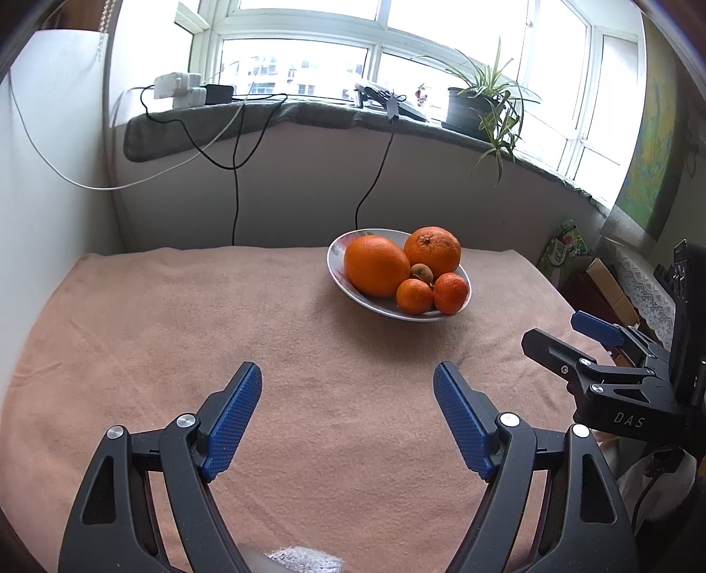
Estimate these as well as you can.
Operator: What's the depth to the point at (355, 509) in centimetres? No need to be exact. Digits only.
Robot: 14
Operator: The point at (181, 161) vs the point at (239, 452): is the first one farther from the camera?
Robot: yes
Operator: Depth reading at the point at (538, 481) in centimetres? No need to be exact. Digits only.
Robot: 15
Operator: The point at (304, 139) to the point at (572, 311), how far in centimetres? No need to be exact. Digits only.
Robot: 55
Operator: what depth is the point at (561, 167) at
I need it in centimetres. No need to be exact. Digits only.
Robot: 139
